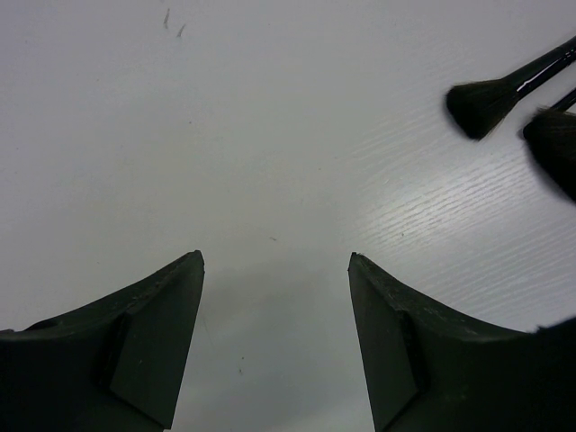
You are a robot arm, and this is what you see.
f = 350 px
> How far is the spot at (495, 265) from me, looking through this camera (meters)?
approx. 0.225 m
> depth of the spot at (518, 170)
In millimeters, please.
approx. 229 mm
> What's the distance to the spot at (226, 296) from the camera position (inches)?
approx. 9.7 in
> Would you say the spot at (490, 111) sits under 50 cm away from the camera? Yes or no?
yes
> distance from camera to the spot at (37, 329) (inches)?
approx. 2.8 in
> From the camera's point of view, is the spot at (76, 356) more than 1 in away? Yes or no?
yes
